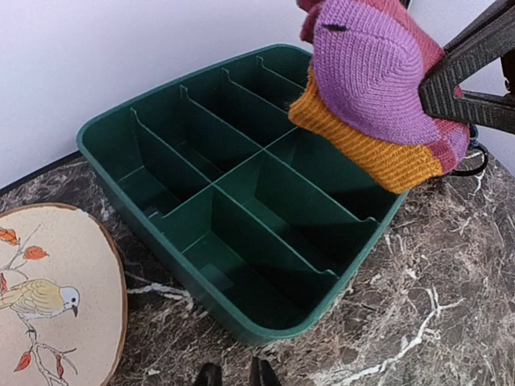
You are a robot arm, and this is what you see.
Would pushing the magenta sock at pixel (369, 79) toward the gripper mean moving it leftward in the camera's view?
Yes
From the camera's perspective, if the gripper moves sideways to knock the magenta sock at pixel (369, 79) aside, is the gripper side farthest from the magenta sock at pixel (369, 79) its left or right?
Left
